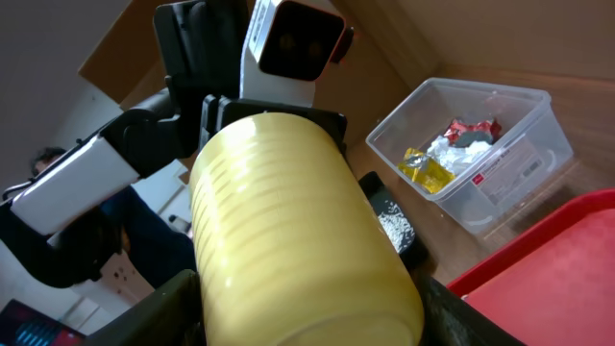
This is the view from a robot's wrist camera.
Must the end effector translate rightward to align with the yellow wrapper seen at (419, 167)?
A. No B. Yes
B.
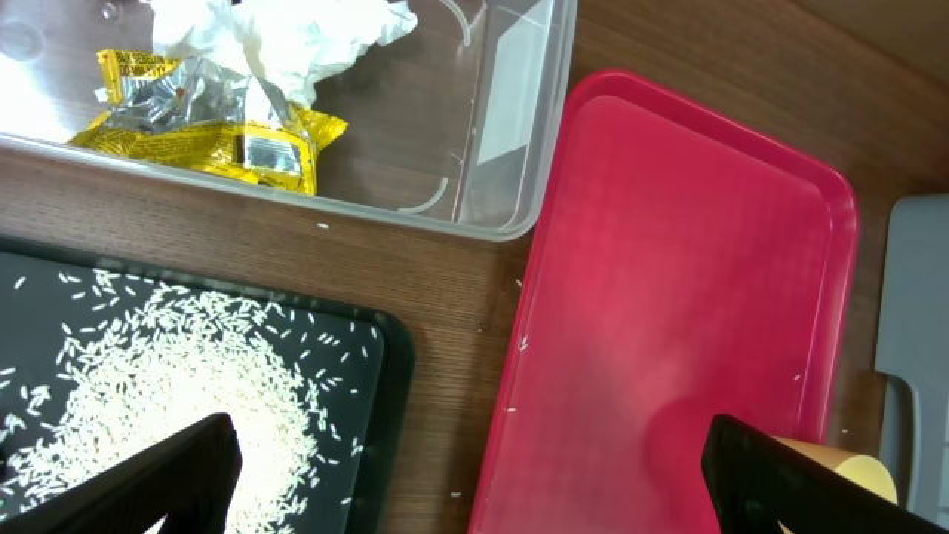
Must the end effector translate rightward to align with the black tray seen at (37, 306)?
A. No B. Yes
A.
